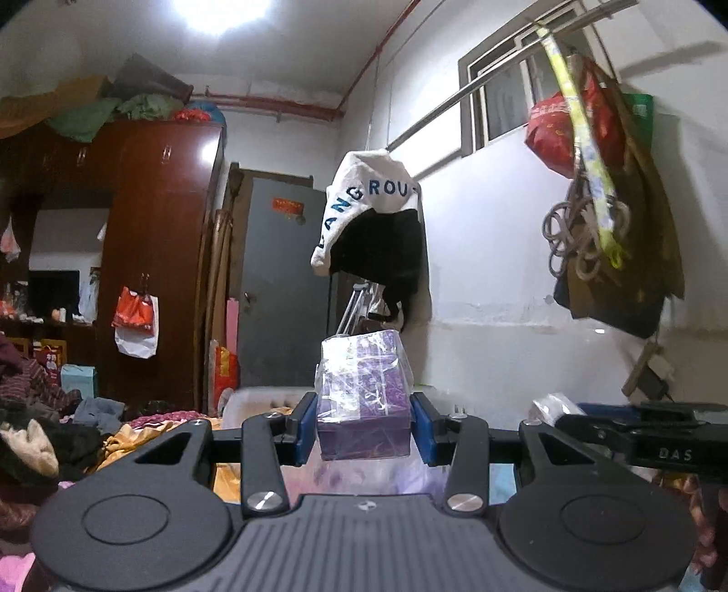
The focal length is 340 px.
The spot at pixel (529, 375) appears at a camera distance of 91.3 centimeters.
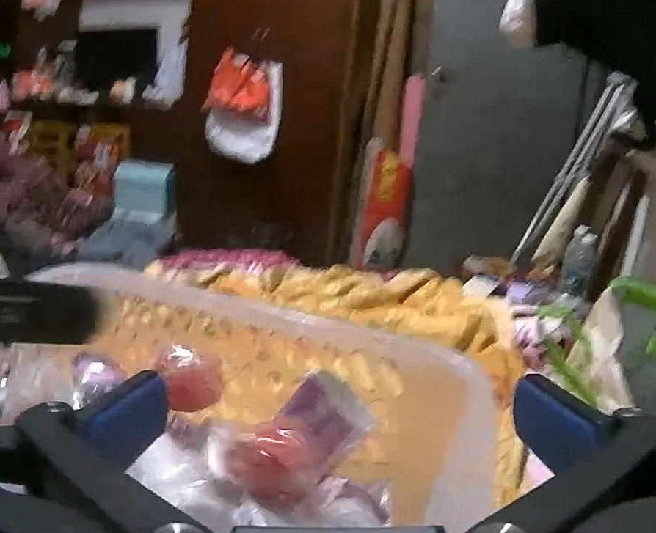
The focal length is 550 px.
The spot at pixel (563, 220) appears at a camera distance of 166.0 centimeters.
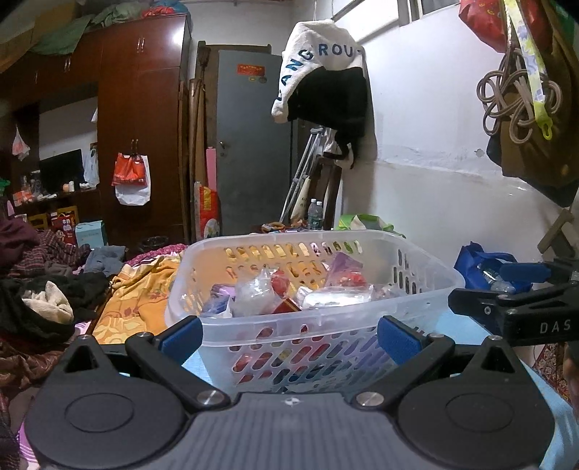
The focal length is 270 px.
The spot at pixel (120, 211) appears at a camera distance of 207.3 centimeters.
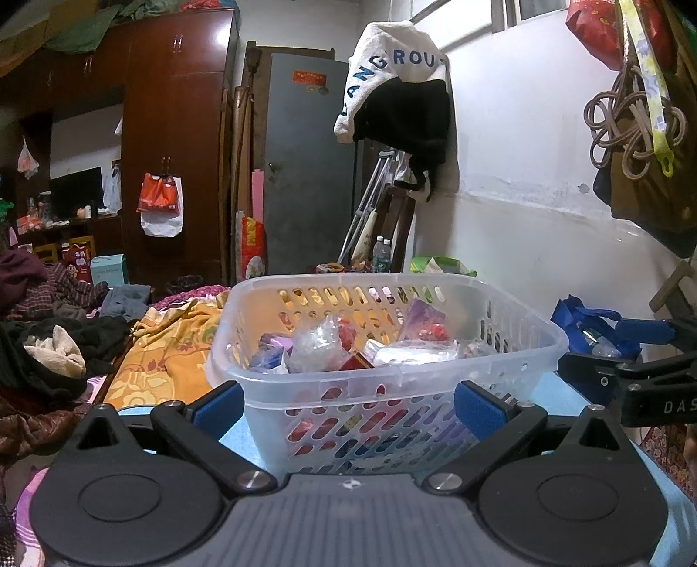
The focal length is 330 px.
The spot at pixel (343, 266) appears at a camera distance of 184.4 centimeters.
